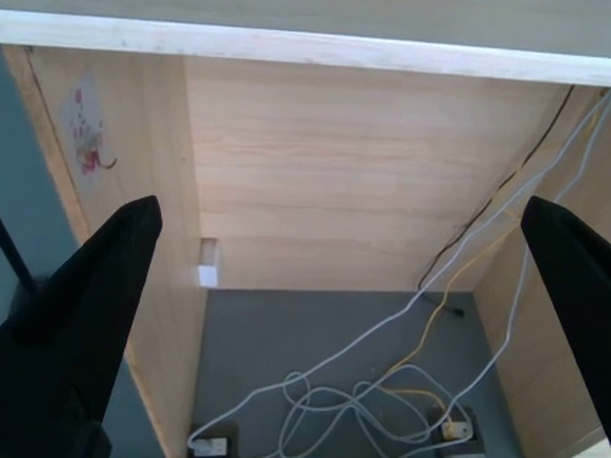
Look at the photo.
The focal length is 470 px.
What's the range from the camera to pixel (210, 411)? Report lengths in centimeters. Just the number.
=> 108
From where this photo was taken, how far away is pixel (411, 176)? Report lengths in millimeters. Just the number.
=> 1007
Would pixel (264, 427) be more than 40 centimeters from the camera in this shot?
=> yes
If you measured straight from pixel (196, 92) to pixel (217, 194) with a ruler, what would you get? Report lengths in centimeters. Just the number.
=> 24
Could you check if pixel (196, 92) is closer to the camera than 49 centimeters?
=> no
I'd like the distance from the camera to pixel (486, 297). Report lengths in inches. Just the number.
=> 49
